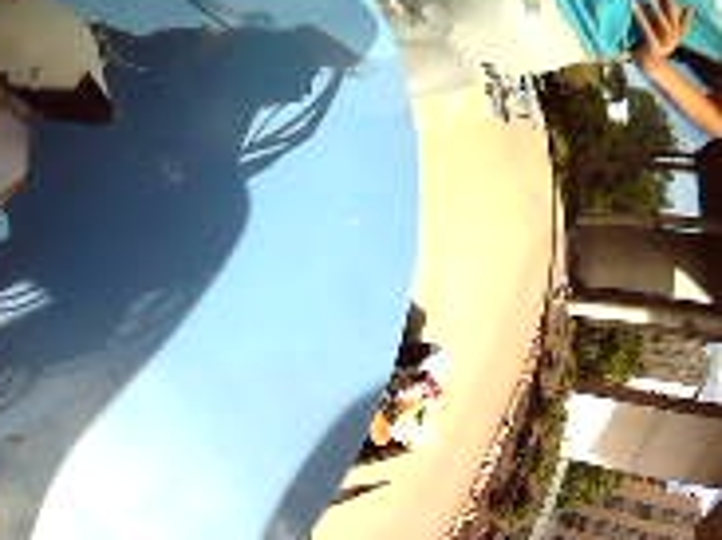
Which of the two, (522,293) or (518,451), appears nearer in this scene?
(522,293)

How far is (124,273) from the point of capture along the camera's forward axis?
118mm

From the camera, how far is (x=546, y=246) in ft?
17.706

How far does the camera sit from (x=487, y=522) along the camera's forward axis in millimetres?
3610

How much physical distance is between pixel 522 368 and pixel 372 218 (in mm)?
5281

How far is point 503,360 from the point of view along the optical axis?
3421 mm

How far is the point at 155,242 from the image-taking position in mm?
131

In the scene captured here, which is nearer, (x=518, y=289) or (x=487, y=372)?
(x=487, y=372)

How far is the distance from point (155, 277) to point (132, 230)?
1.10 inches

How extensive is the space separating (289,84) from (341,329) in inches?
7.61

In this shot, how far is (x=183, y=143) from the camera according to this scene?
142mm

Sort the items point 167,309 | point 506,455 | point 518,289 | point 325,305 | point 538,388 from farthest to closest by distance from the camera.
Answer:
1. point 538,388
2. point 506,455
3. point 518,289
4. point 325,305
5. point 167,309

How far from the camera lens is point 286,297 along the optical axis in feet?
0.642

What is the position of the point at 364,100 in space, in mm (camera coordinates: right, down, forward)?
(10, -158, 263)

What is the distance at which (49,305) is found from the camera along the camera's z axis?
0.088 meters

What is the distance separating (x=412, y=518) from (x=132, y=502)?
2758 mm

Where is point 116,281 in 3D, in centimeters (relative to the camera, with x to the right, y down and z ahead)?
(-11.9, 0.2, 11.5)

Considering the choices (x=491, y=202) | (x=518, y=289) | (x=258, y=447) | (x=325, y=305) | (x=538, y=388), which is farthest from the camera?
(x=538, y=388)

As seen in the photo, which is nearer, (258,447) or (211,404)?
(211,404)

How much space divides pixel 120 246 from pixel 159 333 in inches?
2.00

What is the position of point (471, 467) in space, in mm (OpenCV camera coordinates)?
(1426, 2235, 3023)

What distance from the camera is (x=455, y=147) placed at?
2219 mm

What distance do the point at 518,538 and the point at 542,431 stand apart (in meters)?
2.038
